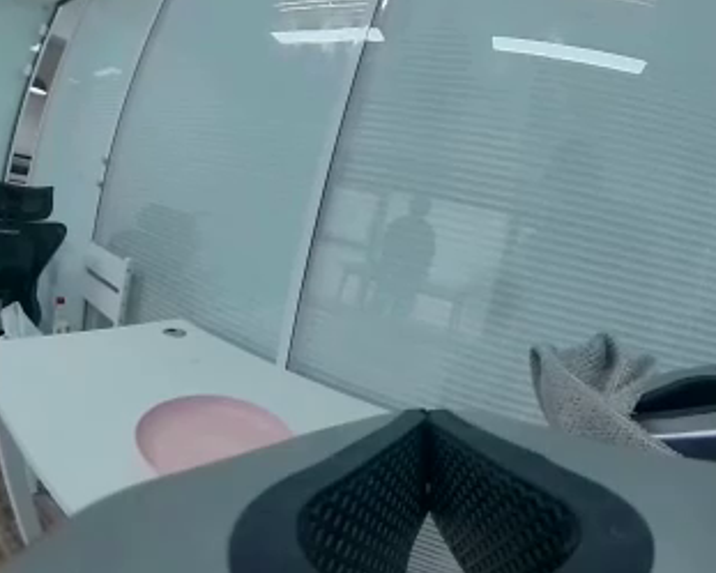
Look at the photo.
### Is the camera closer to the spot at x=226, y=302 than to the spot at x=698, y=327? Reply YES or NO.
NO

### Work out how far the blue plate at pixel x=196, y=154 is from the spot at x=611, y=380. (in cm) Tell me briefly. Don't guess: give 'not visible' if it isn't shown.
not visible

